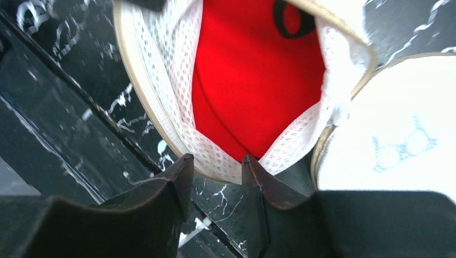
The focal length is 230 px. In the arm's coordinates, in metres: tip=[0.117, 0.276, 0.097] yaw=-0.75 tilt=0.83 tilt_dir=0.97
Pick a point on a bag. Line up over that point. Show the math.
Bag: pixel (157, 51)
Going straight down, the gripper lands at: (220, 155)
Gap right in the picture ≈ -0.041 m
Gap up in the picture ≈ 0.071 m
Picture right, in the arm's axes = (cos(yaw), sin(yaw)) = (cos(-0.75), sin(-0.75)) = (0.732, -0.682)
Picture up, in the arm's axes = (-sin(yaw), cos(yaw)) = (0.682, 0.732)
Move = gap right × picture right + gap up × picture up = -0.041 × (0.732, -0.682) + 0.071 × (0.682, 0.732) = (0.018, 0.080) m
Goal = tip + move = (0.117, 0.276) + (0.018, 0.080) = (0.135, 0.356) m
Length of the move = √(0.018² + 0.080²) = 0.082 m
Lined up to begin with (within 0.02 m)? 0.082 ≥ 0.02, so no
